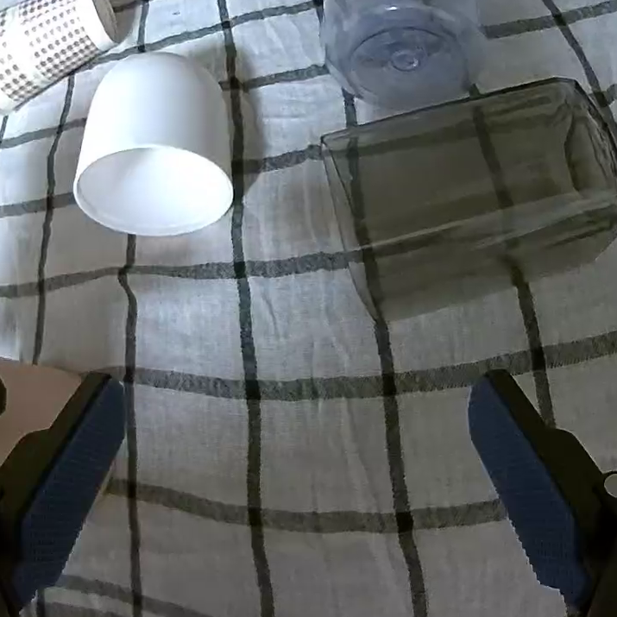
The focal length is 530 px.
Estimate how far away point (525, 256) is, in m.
0.176
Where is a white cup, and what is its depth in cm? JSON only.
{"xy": [156, 143], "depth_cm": 19.0}
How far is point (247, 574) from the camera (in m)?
0.178
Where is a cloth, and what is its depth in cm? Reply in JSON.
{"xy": [295, 536], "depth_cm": 17.9}
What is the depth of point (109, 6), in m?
0.310
